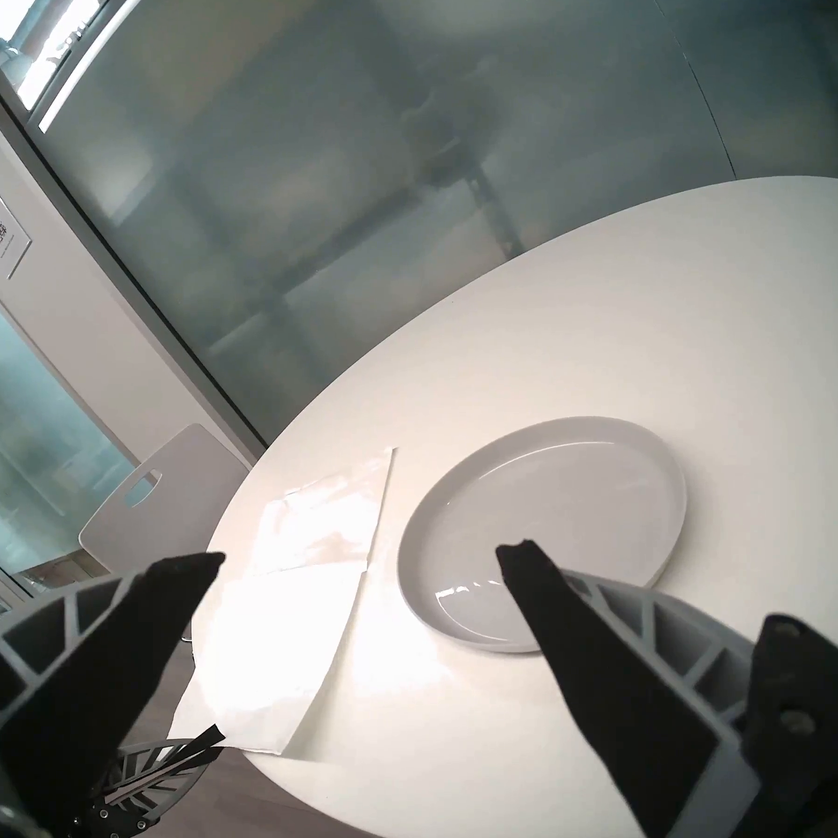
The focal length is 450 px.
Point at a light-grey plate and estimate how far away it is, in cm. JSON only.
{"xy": [592, 490], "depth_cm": 28.0}
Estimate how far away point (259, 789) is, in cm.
109.2
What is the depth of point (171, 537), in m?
1.065
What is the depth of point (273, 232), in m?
1.066
